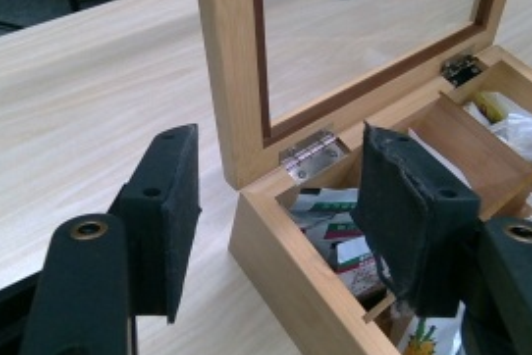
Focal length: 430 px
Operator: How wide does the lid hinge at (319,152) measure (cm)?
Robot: Roughly 1.8 centimeters.
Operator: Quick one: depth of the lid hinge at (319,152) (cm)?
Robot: Around 23.0 centimeters.
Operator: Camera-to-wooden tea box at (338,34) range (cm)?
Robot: I'd estimate 21.8 centimeters.
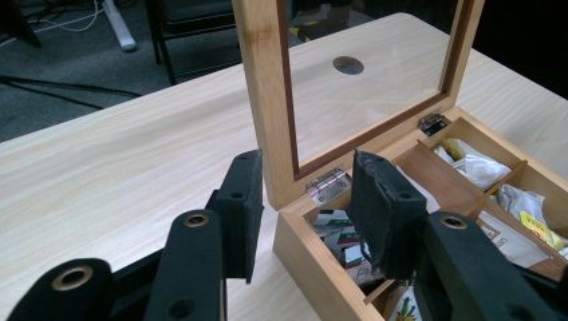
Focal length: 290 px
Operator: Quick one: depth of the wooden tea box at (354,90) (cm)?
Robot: Around 21.7 centimeters.
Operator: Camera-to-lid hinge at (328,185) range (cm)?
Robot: I'd estimate 22.6 centimeters.
